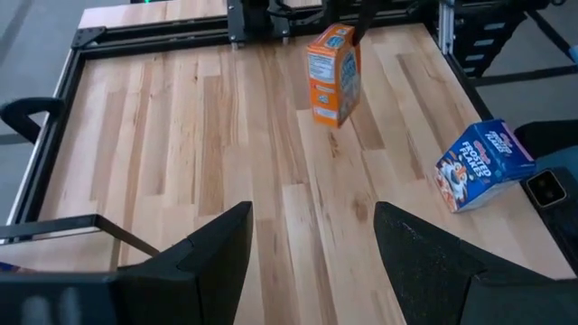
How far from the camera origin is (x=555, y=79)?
174.8 cm

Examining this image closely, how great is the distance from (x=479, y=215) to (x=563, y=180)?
0.11 m

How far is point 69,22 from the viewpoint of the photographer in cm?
211.8

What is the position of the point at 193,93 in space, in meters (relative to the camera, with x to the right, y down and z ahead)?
(-0.183, -0.135, 0.551)

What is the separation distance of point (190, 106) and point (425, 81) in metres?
0.45

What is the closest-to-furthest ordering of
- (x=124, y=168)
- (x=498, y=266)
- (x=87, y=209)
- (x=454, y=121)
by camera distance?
(x=498, y=266) < (x=87, y=209) < (x=124, y=168) < (x=454, y=121)

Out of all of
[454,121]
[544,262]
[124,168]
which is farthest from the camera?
[454,121]

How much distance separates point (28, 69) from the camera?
187.0 cm

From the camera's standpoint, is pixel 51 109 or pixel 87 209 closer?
pixel 87 209

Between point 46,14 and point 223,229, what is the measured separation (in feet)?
9.81

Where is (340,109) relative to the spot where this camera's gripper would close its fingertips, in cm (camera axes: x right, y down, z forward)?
(5.7, -9.4, 28.8)

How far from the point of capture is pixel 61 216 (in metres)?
0.43

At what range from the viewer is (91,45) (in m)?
0.60

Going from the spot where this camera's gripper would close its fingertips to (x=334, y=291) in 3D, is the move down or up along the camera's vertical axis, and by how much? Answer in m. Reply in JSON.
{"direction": "down", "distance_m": 0.143}

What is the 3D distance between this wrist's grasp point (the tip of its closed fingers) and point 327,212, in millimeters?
325

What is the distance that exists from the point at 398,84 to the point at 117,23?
0.62 metres

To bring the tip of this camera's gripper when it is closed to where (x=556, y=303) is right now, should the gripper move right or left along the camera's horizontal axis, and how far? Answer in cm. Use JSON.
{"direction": "right", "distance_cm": 2.8}

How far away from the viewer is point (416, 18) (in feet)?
2.09

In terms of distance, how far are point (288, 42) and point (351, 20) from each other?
0.14 m

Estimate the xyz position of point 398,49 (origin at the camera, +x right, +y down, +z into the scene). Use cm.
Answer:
(22.3, -23.9, 60.1)

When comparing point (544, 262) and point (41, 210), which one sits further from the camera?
point (41, 210)

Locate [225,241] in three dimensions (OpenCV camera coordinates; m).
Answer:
(-0.016, 0.019, 0.074)

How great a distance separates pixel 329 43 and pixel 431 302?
323mm

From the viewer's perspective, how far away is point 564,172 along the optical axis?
392mm

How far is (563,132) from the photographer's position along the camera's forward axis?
72.8 cm

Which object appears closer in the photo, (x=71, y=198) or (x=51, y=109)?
(x=71, y=198)

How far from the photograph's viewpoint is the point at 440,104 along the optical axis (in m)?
0.53
